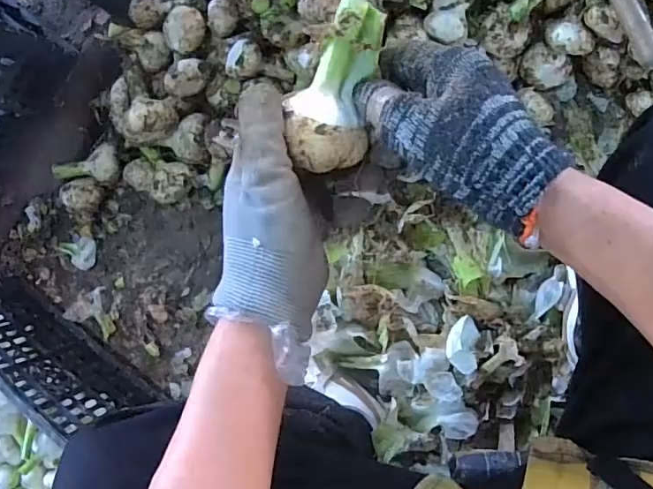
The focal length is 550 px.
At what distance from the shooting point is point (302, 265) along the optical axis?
0.899 ft

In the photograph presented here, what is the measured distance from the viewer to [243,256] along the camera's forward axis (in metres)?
0.274

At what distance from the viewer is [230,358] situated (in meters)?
0.266

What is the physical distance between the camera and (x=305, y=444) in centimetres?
44.4

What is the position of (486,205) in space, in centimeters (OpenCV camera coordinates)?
(7.5, -1.9, 24.9)

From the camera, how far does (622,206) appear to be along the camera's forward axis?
0.231 metres

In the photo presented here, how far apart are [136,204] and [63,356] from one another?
25.2cm

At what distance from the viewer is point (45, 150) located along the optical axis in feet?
2.400

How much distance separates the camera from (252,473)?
27.0 cm

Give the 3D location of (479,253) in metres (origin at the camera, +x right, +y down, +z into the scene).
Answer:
(0.181, 0.008, 0.632)

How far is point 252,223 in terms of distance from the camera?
0.887ft

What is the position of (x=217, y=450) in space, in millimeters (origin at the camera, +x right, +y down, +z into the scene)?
(-56, 102, 257)

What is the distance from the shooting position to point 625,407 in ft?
1.026
